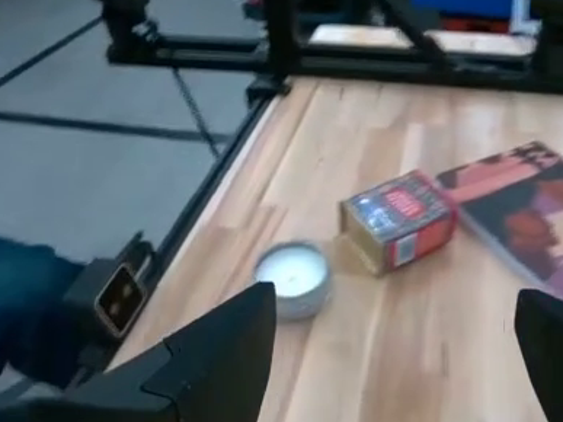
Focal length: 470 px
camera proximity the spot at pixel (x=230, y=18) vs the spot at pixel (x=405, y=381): The spot at pixel (x=405, y=381)
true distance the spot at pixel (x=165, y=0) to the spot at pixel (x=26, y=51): 33.8 inches
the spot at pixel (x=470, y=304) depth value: 14.1 inches
